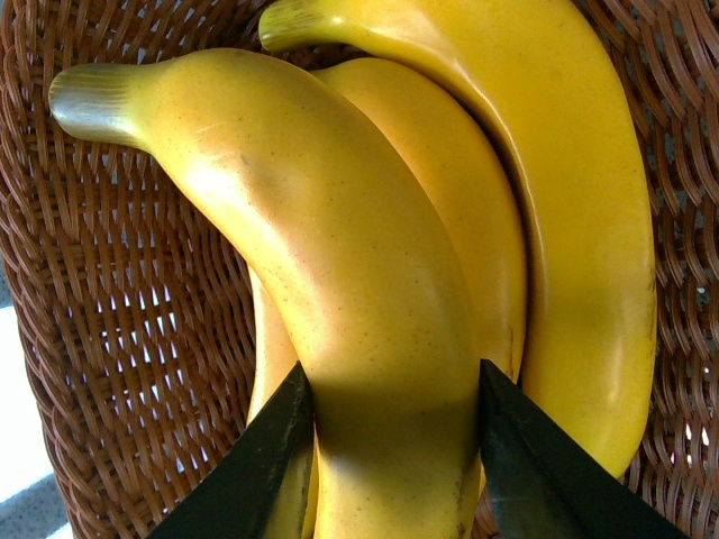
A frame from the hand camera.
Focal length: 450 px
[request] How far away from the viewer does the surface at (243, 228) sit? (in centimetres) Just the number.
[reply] 9
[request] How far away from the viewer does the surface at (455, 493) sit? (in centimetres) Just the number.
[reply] 9
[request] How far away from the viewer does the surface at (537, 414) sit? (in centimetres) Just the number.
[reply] 8
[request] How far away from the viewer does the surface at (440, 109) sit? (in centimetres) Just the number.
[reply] 13
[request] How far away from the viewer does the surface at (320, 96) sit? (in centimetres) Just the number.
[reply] 9
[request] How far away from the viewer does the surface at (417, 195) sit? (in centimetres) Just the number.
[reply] 9
